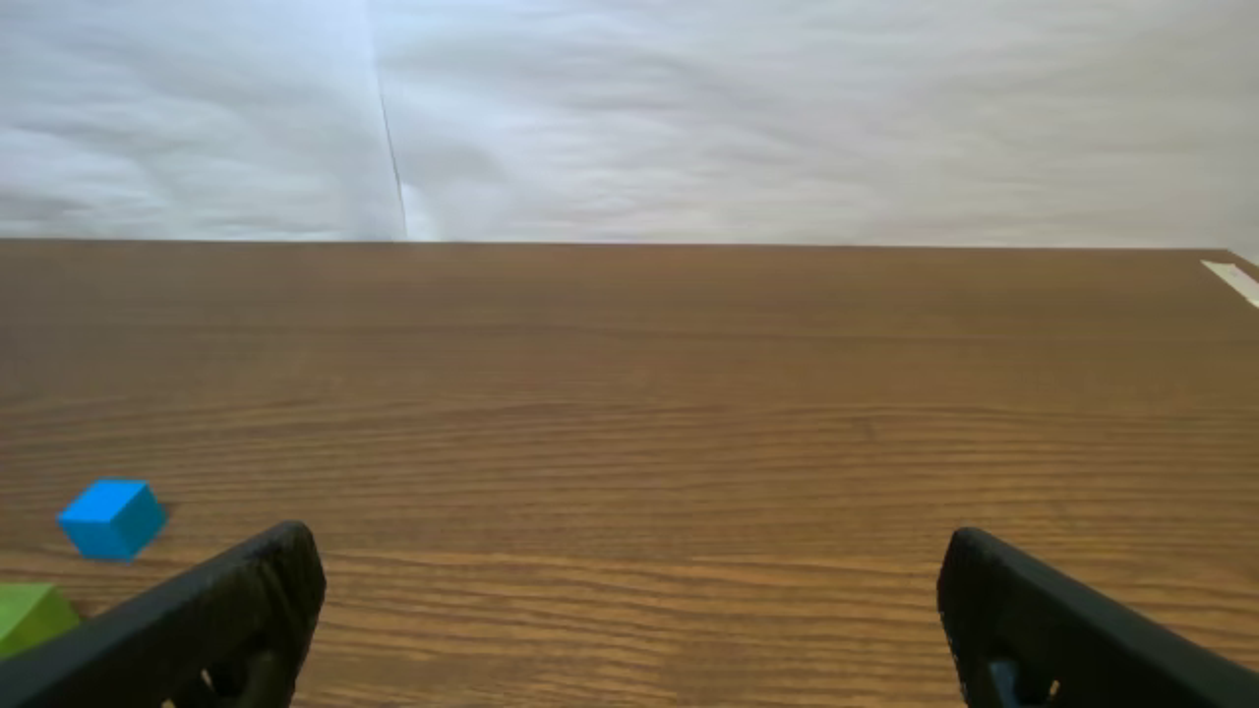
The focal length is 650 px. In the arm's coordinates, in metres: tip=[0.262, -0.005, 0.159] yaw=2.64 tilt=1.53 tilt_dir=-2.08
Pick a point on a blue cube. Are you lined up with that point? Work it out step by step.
Blue cube: at (109, 518)
Going straight down, the gripper lands: below the image
Offset right in the image ≈ -0.246 m
Offset up in the image ≈ 0.147 m
Image right, in the arm's axes = (cos(yaw), sin(yaw)) = (cos(2.64), sin(2.64)) = (-0.877, 0.481)
Image up, in the arm's axes = (-sin(yaw), cos(yaw)) = (-0.481, -0.877)
Move = offset right × image right + offset up × image up = -0.246 × (-0.877, 0.481) + 0.147 × (-0.481, -0.877) = (0.145, -0.247) m
Goal = tip + move = (0.262, -0.005) + (0.145, -0.247) = (0.407, -0.252) m
Length of the move = √(0.145² + (-0.247)²) = 0.286 m
Lined up (within 0.02 m)? 0.286 ≥ 0.02, so no
